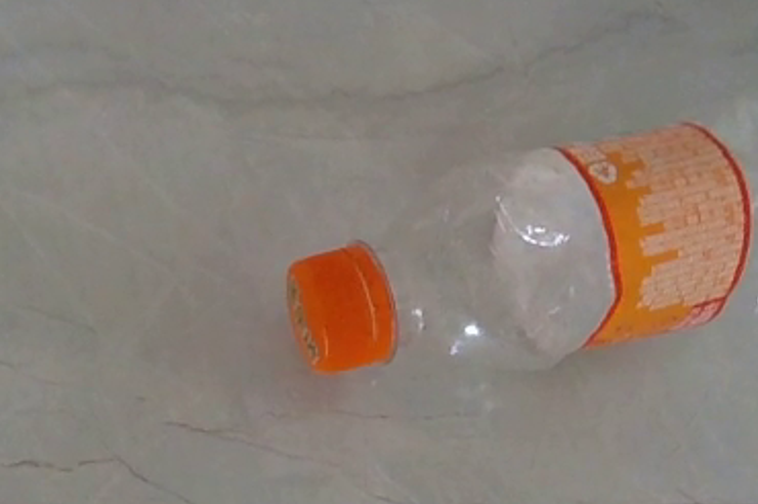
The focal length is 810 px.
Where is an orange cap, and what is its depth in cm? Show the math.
Location: (341, 296)
Edges: (327, 253), (356, 368)
Size in the image = sqrt((356 - 327)**2 + (368 - 253)**2) = 119 px
Actual size ~ 2.9 cm
Depth = focal length * actual size / size in the image = 810 * 2.9 / 119 = 19.7 cm
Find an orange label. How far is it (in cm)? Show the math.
Location: (668, 187)
Edges: (650, 131), (677, 328)
Size in the image = sqrt((677 - 650)**2 + (328 - 131)**2) = 199 px
Actual size ~ 5.2 cm
Depth = focal length * actual size / size in the image = 810 * 5.2 / 199 = 21.2 cm
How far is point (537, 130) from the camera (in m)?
0.272
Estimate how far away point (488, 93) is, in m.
0.274
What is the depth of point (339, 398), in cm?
22.7
